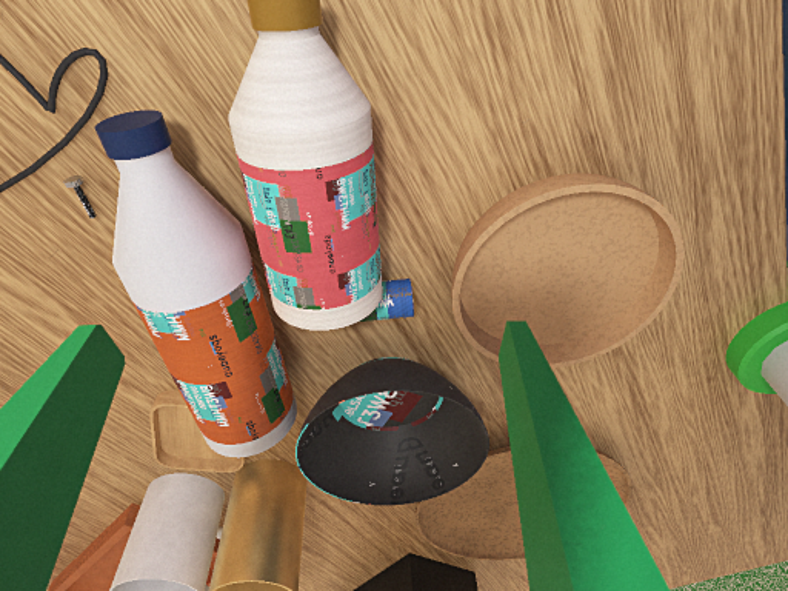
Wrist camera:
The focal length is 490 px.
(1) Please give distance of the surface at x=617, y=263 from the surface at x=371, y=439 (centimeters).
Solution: 24
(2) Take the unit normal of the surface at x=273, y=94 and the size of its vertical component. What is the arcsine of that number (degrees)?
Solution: 53
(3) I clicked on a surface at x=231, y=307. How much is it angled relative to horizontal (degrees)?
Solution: 47
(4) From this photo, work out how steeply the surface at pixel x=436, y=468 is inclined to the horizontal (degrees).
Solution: 68
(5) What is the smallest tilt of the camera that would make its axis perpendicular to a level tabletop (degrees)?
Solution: 38
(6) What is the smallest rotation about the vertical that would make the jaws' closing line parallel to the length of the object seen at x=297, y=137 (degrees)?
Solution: 89
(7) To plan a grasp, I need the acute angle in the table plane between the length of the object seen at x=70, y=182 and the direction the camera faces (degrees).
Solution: 2
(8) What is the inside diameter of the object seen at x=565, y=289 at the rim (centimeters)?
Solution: 14
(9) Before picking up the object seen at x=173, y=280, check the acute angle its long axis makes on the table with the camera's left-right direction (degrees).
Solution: 85
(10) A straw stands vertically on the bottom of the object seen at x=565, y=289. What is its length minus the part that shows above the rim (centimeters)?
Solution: 2
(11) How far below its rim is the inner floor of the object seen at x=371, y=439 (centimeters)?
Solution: 6
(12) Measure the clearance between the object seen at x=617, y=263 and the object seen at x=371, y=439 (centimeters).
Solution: 3
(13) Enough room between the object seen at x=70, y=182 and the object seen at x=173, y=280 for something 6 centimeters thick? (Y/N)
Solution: N.
